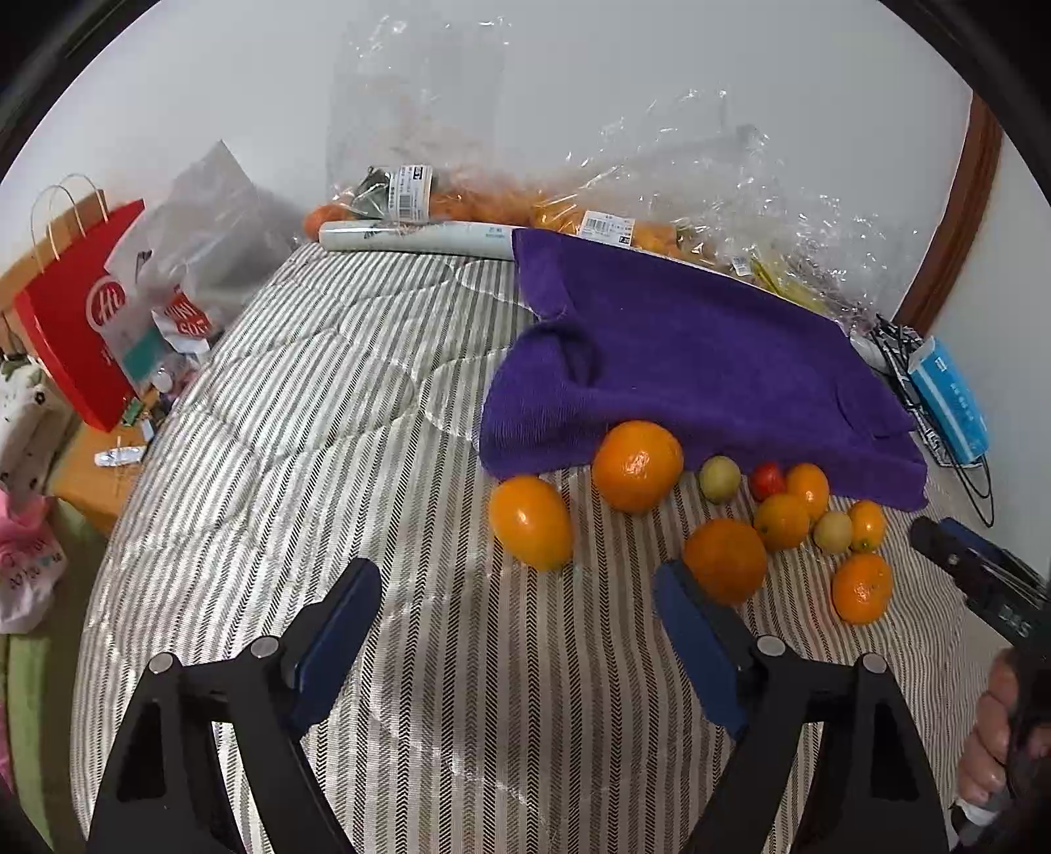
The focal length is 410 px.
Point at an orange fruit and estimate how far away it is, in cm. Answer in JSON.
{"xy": [636, 466], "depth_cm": 16.9}
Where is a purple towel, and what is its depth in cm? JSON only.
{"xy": [749, 378], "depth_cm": 27.5}
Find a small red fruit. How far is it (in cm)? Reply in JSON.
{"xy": [768, 481], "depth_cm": 19.5}
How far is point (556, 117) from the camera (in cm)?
30.8
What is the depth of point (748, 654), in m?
0.07
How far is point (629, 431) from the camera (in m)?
0.18
